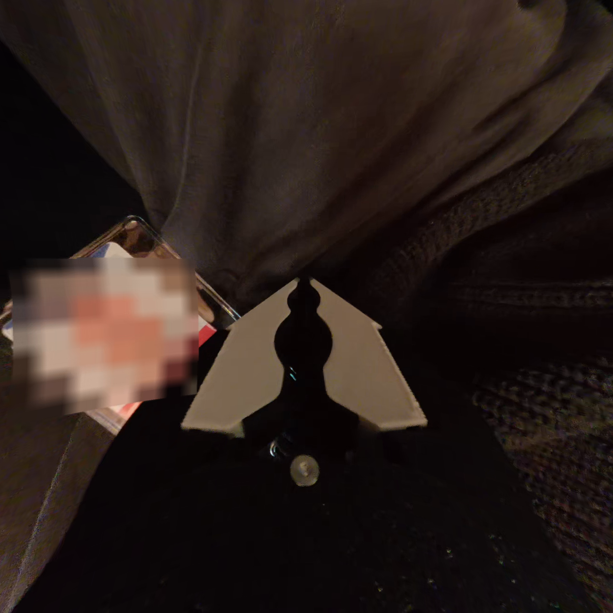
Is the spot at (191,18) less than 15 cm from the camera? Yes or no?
yes
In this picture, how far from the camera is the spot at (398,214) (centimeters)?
12.4 cm
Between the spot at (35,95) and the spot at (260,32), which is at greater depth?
the spot at (35,95)
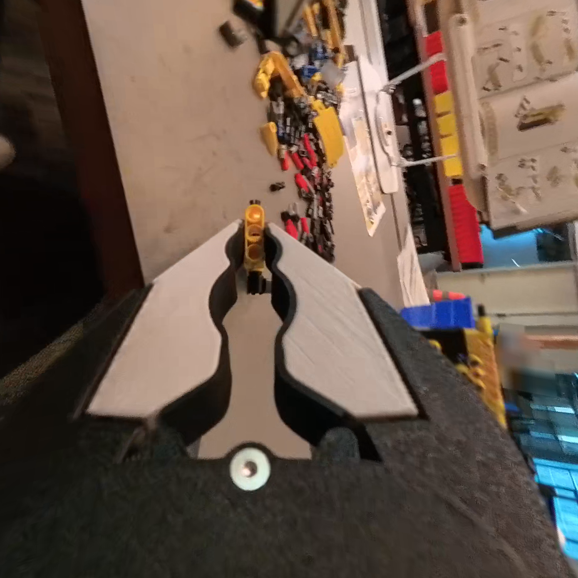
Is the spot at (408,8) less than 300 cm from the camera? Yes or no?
yes
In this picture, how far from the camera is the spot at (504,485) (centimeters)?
6.1 cm
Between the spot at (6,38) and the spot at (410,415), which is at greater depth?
the spot at (6,38)
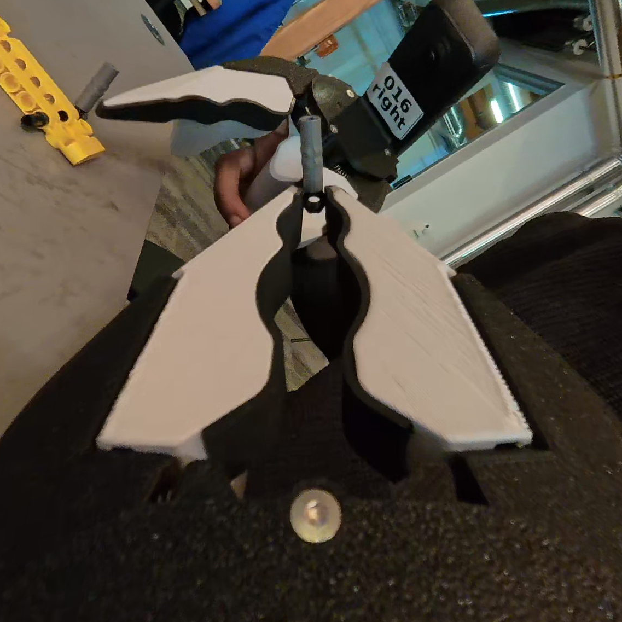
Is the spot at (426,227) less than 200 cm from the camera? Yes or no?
no
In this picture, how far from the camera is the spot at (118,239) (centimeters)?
17.9 cm
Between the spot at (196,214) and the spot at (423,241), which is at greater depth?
the spot at (423,241)
